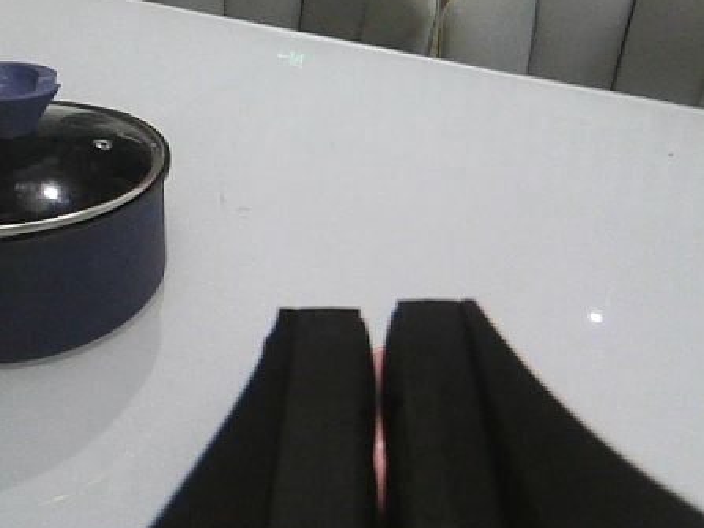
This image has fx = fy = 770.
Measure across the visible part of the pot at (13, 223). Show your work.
Real size ≈ 16.6 cm
Edge pixels: (14, 63), (14, 360)
Apparent size = 360 - 63 = 297 px
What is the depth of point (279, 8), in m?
1.193
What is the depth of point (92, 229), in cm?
39.9
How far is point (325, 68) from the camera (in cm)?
83.2
